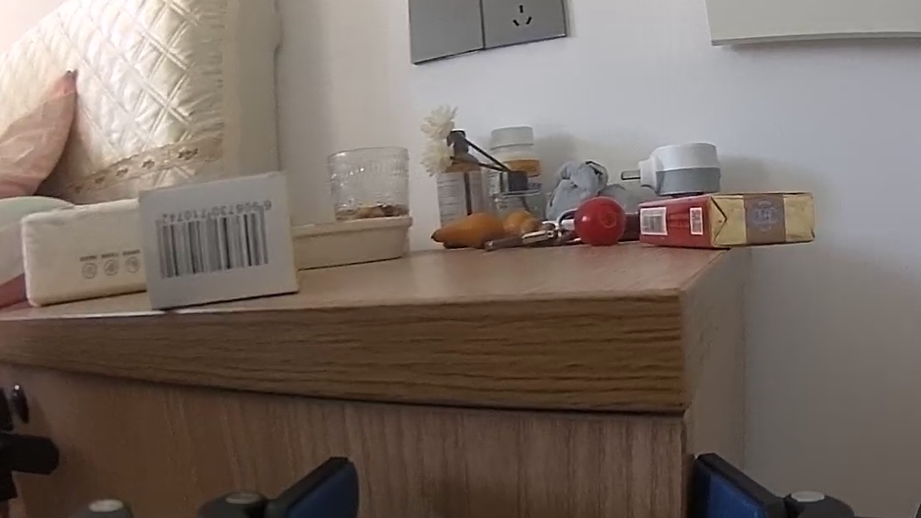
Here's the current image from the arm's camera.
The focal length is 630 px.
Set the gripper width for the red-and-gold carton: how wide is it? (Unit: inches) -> ~0.9 inches
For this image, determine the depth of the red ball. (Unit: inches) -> ~14.3 inches
